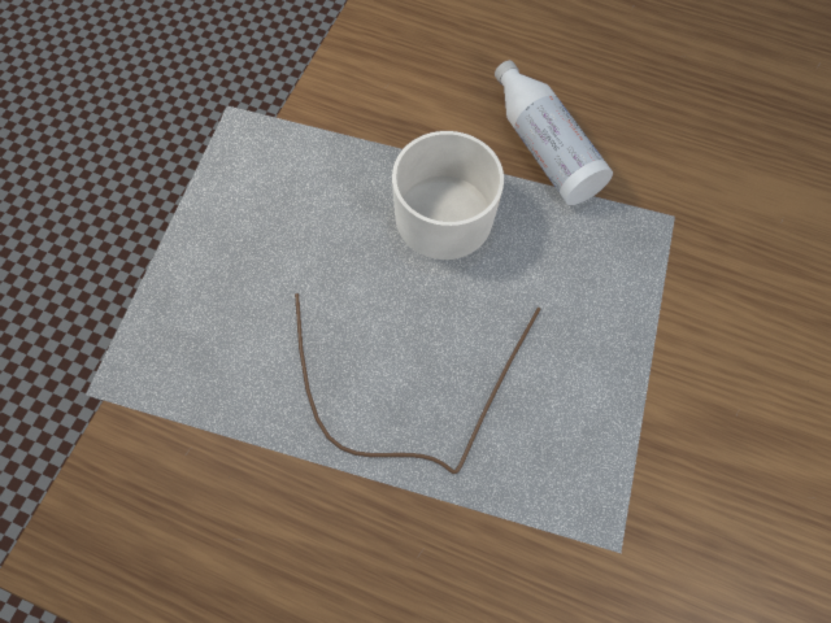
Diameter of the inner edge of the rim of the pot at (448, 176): 120 mm
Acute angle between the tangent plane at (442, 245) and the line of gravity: 2 degrees
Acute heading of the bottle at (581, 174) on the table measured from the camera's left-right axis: 63 degrees
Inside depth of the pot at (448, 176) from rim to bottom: 84 mm
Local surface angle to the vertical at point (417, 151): 2 degrees
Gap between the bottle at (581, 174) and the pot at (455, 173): 74 mm
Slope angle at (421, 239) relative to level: 88 degrees
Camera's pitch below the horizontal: 67 degrees
